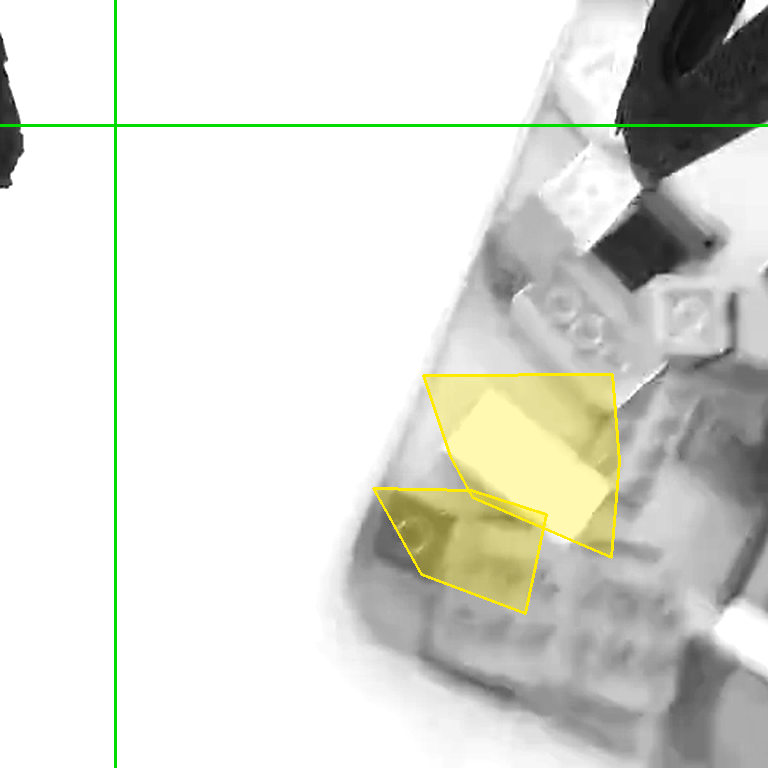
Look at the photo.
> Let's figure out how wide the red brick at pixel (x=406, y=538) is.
34 millimetres
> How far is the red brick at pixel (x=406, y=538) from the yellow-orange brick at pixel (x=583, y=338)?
116 millimetres
